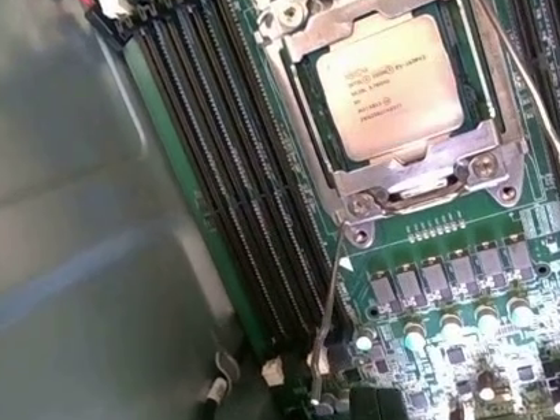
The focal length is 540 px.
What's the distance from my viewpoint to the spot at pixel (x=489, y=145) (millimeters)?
about 178 mm

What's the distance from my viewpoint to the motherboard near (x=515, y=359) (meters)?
about 0.203 m

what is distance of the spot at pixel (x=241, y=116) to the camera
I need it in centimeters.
about 20.9 cm

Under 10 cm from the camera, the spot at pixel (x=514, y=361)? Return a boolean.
false

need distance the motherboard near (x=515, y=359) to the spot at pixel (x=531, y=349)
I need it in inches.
about 0.3 in

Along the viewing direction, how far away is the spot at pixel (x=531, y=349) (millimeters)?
about 200 mm

